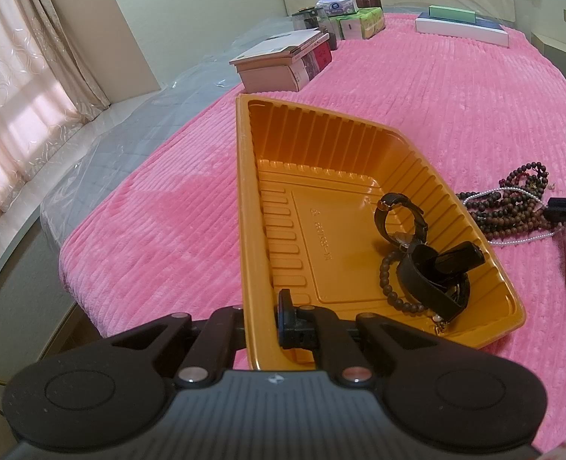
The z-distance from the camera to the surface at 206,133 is 21.9in.
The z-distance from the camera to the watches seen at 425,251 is 8.6in.
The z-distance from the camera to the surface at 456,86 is 17.1in.
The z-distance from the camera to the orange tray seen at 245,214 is 5.9in.
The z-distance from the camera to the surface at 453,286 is 7.6in.
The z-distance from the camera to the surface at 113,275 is 13.3in.
